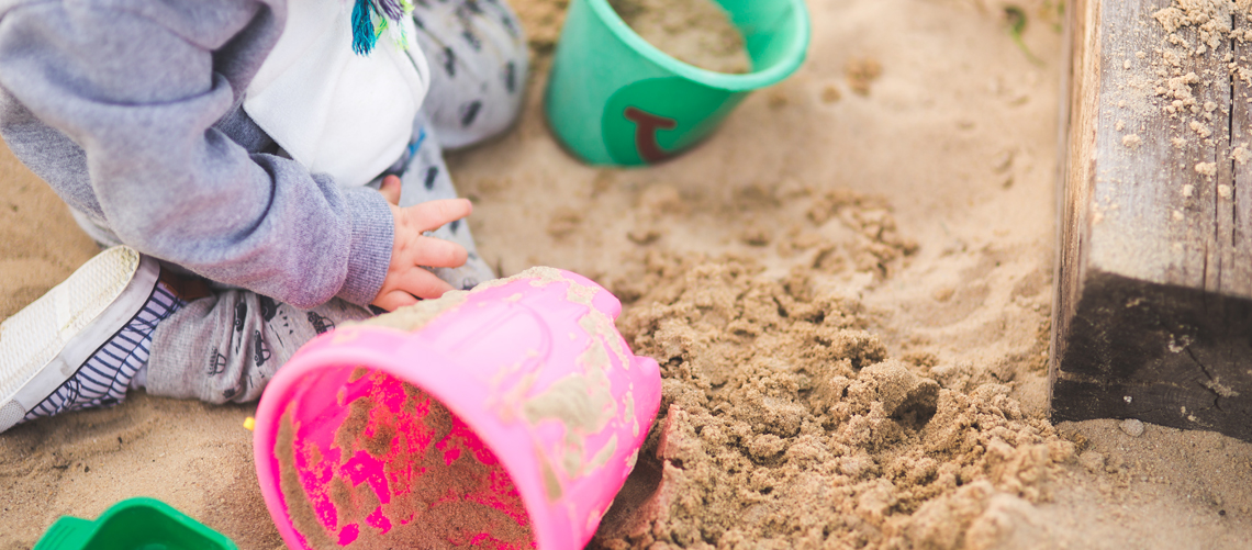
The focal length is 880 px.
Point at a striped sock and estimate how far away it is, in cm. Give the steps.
Pixel: (112, 361)
Edge pixels: (24, 422), (177, 298)
Size in the image = sqrt((177 - 24)**2 + (422 - 298)**2) = 197 px
True size ~ 9.5 cm
Depth = focal length * true size / size in the image = 880 * 9.5 / 197 = 42.4 cm
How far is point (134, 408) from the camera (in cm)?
44.1
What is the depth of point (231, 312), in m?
0.439
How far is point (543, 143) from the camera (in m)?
0.608
